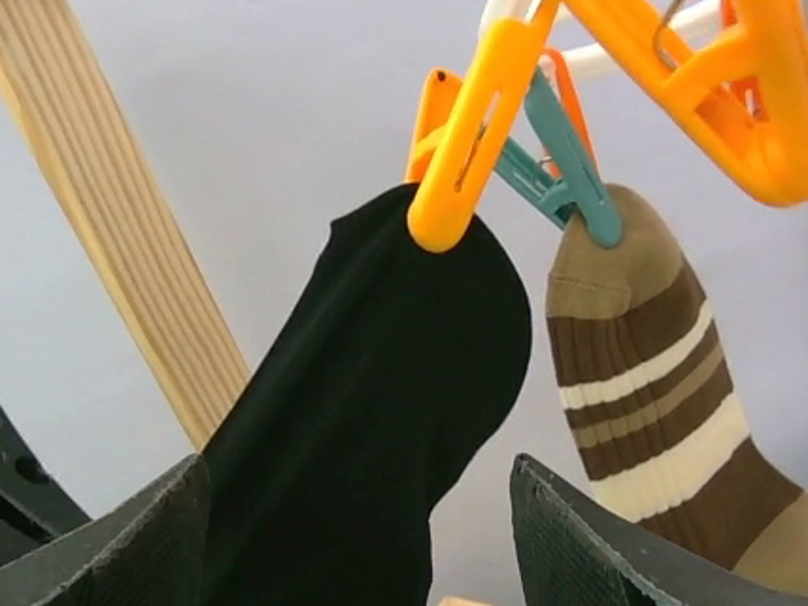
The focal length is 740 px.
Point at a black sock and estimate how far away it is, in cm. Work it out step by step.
Location: (393, 369)
Opposite edges: (226, 422), (438, 500)
Apparent size = √((438 − 226)² + (500 − 422)²) = 226 px
True size ≈ 5.3 cm
Depth = focal length × true size / apparent size = 740 × 5.3 / 226 = 17.4 cm
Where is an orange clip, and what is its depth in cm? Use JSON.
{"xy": [455, 155], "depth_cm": 15.6}
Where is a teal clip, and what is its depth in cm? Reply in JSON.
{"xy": [578, 189], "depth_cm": 23.2}
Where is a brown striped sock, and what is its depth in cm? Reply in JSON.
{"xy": [627, 340], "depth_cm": 24.6}
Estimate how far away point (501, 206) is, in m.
0.53
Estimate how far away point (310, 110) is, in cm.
48.1
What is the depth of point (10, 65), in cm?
31.9
